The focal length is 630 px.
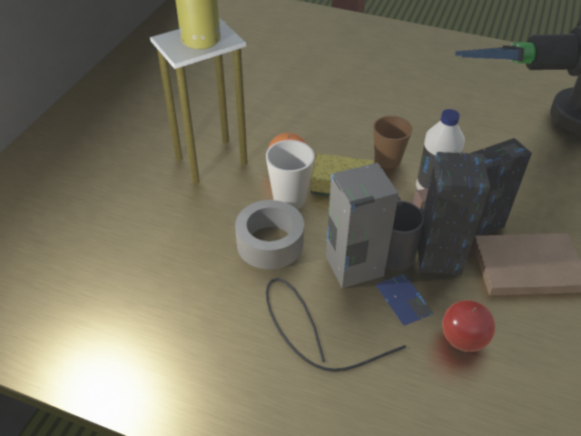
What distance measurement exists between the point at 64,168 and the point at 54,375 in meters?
0.447

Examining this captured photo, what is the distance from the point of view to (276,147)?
3.565 feet

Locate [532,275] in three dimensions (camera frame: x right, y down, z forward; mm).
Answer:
(382, 91, 993)

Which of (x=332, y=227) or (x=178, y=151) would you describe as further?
(x=178, y=151)

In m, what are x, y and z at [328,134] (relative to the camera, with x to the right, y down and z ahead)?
(0.076, -0.167, 1.266)

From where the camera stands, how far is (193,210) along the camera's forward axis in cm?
111.7

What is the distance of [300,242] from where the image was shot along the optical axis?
1028 mm

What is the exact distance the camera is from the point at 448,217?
36.52 inches

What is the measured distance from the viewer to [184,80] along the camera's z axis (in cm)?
100.5

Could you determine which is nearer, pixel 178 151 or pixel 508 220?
pixel 508 220

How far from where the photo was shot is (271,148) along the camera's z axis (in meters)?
1.078

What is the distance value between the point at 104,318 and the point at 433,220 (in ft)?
1.695

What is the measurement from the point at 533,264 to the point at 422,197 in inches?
8.32

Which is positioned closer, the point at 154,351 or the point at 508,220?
the point at 154,351

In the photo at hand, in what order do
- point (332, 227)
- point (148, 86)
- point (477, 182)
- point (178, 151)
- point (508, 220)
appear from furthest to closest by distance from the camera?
1. point (148, 86)
2. point (178, 151)
3. point (508, 220)
4. point (332, 227)
5. point (477, 182)

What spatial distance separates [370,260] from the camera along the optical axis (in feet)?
3.189

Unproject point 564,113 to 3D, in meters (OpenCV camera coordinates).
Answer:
(0.550, -0.209, 1.265)

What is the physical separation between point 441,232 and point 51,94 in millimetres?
863

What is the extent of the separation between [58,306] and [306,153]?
1.552 feet

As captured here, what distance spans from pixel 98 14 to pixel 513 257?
1013 millimetres

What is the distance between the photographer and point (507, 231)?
42.79 inches

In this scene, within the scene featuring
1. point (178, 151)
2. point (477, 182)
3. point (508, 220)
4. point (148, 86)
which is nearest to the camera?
point (477, 182)

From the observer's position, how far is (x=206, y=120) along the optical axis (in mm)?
1297
